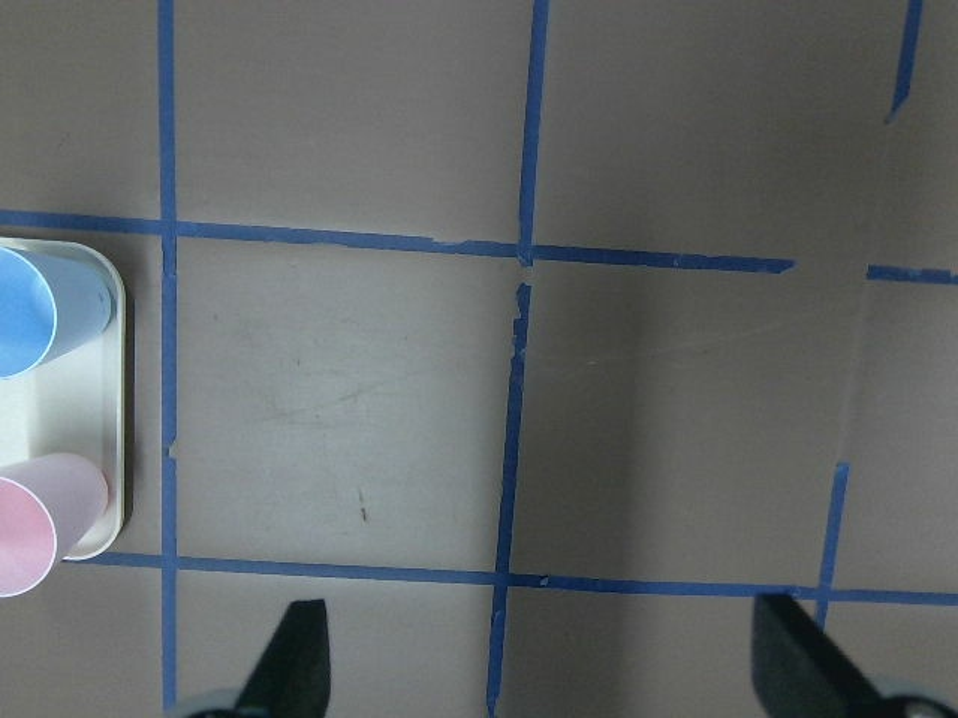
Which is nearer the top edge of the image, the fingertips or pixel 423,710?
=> the fingertips
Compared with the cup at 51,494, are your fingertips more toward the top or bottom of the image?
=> bottom
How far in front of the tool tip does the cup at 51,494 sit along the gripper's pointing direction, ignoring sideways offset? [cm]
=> 25.2 centimeters
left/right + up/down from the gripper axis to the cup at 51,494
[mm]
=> 275 millimeters to the left; 52 millimeters down
